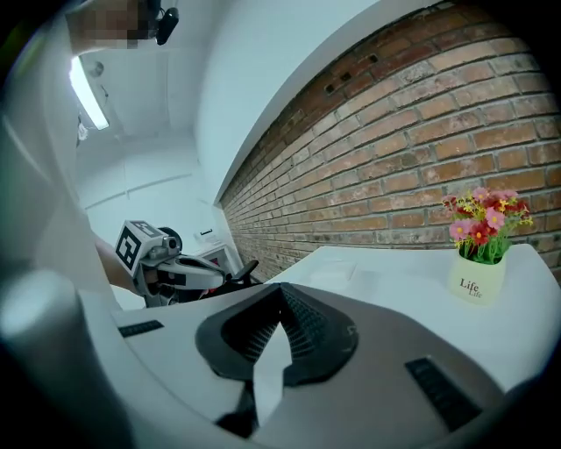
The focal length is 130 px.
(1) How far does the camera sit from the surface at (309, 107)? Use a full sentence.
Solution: The surface at (309, 107) appears at a camera distance of 0.45 m.
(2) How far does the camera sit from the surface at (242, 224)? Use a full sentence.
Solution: The surface at (242, 224) appears at a camera distance of 1.60 m.
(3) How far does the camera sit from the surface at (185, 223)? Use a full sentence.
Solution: The surface at (185, 223) appears at a camera distance of 1.98 m.
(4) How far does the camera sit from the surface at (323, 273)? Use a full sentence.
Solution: The surface at (323, 273) appears at a camera distance of 0.42 m.
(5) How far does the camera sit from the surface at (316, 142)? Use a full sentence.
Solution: The surface at (316, 142) appears at a camera distance of 0.50 m.
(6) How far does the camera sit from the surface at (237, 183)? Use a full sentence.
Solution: The surface at (237, 183) appears at a camera distance of 1.34 m.
